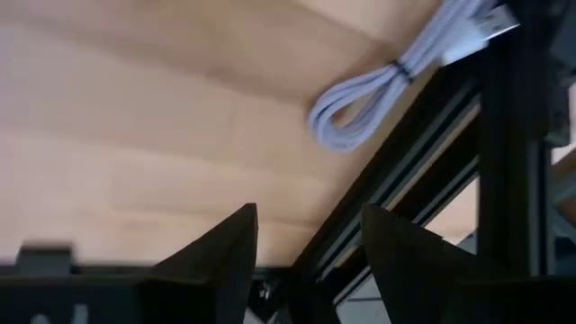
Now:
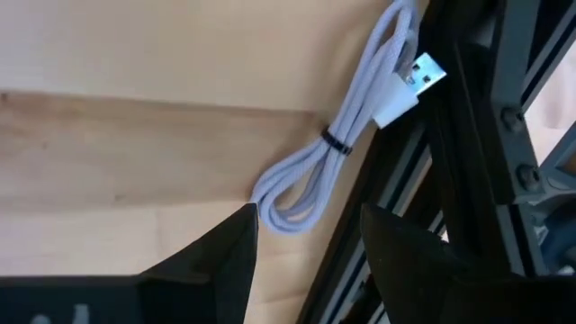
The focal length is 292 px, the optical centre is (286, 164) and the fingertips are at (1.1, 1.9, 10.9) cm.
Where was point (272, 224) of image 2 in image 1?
[323, 137]
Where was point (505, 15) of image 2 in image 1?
out of view
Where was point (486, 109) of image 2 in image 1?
[543, 61]
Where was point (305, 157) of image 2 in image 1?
[370, 80]
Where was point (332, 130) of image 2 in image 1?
[402, 60]
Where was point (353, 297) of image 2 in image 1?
[356, 241]
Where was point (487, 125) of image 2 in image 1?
[540, 74]
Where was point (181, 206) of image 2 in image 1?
[255, 97]
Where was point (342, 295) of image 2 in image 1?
[346, 239]
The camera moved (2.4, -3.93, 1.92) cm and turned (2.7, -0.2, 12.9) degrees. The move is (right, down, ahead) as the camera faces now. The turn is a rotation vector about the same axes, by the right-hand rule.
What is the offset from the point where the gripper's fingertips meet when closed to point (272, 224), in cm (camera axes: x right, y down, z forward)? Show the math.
In image 1: (323, 137)
Lens distortion: small
With the camera's turn undone = (323, 137) rotated by (-2.7, 0.2, -12.9) degrees = (318, 143)
Parallax in y = 143 - 224 = -81 px
Pixels from centre = 143 - 164 = -21 px
Depth = (focal length × move down - pixels from centre × move ahead) / parallax = (292 × (-3.93) - (-21) × 1.92) / (-81) = (-1147.56 - (-40.32)) / (-81) = -1107.24 / (-81) = 13.7 cm
Right of the camera = (x - centre x) × depth / focal length = (272 - 286) × 13.7 / 292 = -0.7 cm
Down from the camera = (y - centre y) × depth / focal length = (224 - 164) × 13.7 / 292 = 2.8 cm
Offset = (right, down, depth) - fingertips = (-0.7, 2.8, 13.7) - (1.1, 1.9, 10.9) = (-1.8, 0.9, 2.8) cm
If I closed now, would that point be between the fingertips? no
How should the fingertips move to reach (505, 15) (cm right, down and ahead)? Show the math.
In image 1: out of view, so can't triangulate
Depth ≈ 9.1 cm
Right of the camera = (x - centre x) × depth / focal length = (505 - 286) × 9.1 / 292 = 6.8 cm
Down from the camera = (y - centre y) × depth / focal length = (15 - 164) × 9.1 / 292 = -4.6 cm
Offset = (right, down, depth) - fingertips = (6.8, -4.6, 9.1) - (1.1, 1.9, 10.9) = (5.7, -6.5, -1.8) cm
If I closed now, would that point be between the fingertips? no
